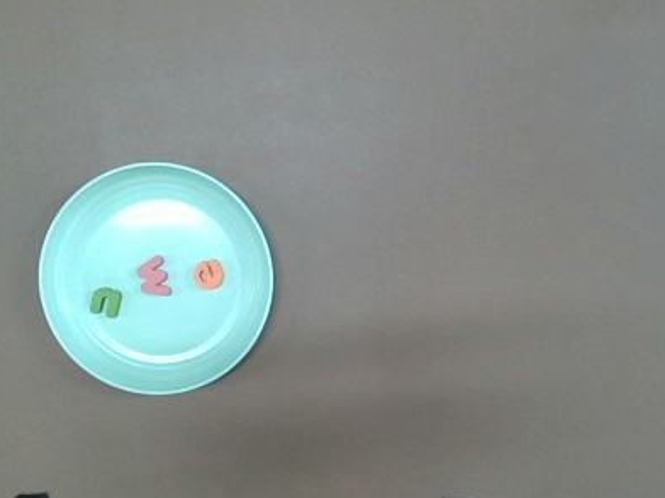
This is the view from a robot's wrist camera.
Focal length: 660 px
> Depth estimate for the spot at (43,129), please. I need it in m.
0.560
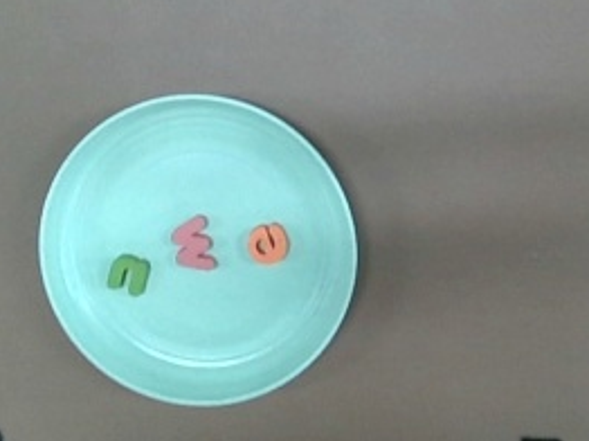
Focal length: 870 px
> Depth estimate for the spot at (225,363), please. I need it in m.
0.574
